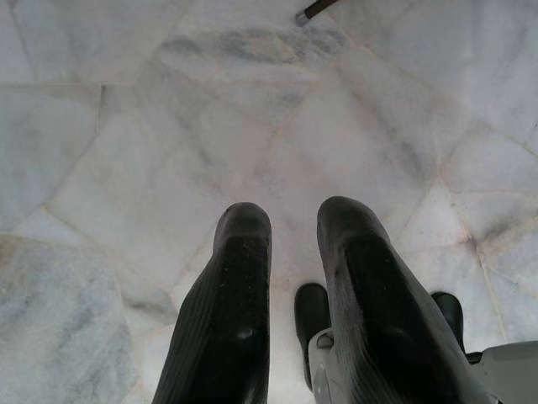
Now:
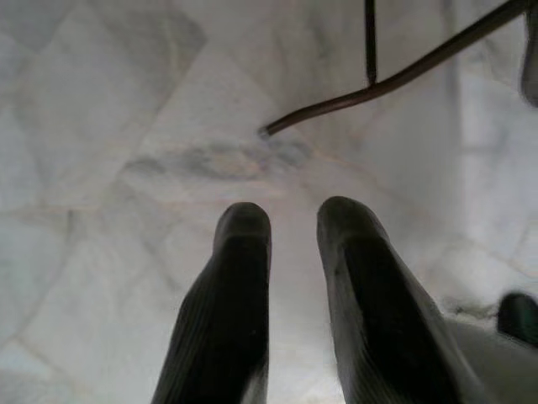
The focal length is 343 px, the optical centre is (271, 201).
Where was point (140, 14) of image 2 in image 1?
out of view
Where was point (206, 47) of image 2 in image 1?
out of view
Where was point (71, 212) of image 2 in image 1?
[104, 87]
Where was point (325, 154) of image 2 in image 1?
[358, 42]
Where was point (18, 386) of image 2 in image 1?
[46, 252]
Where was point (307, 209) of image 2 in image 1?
[339, 91]
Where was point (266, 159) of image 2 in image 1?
[301, 44]
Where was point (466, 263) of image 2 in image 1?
[484, 145]
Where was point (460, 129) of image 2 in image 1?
[483, 25]
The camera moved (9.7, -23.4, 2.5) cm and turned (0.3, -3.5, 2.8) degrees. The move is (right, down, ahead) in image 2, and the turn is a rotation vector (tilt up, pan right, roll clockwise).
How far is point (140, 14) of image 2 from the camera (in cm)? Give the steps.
Match in image 1: out of view, so can't triangulate
Depth ~ 81.0 cm
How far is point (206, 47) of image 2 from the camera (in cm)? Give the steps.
Match in image 1: out of view, so can't triangulate
Depth ~ 72.5 cm
